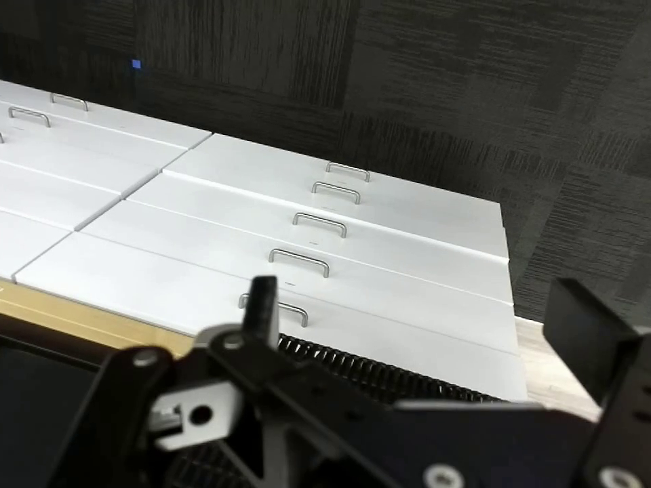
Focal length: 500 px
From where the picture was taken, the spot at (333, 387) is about 0.3 feet away.
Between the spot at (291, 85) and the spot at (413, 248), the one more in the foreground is the spot at (413, 248).
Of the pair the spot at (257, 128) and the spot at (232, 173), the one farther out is the spot at (257, 128).
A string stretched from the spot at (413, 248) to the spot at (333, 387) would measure 3.1 feet.
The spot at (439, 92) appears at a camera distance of 4.2 feet.
